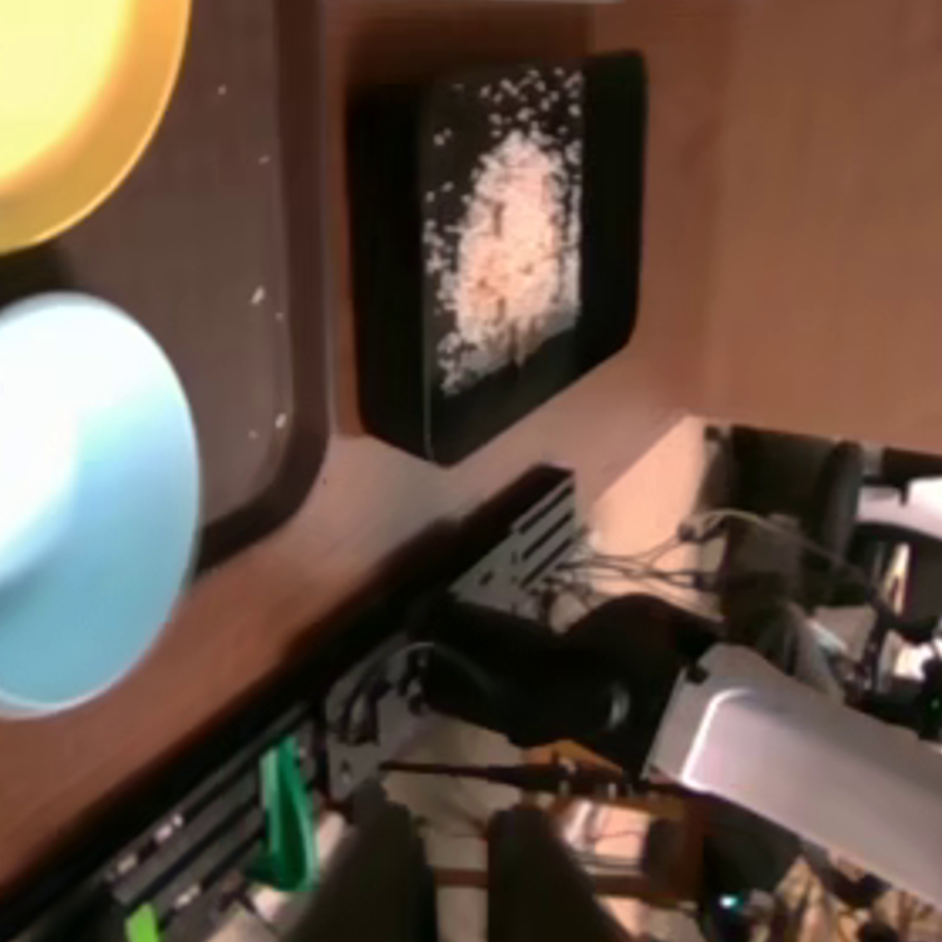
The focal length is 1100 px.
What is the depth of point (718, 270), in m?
1.02
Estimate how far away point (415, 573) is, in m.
0.62
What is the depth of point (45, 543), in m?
0.37
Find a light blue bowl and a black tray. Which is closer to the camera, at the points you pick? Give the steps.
Light blue bowl: pixel (11, 496), depth ≈ 35.9 cm
Black tray: pixel (408, 169), depth ≈ 47.2 cm
Depths: 35.9 < 47.2
Closer to the camera: light blue bowl
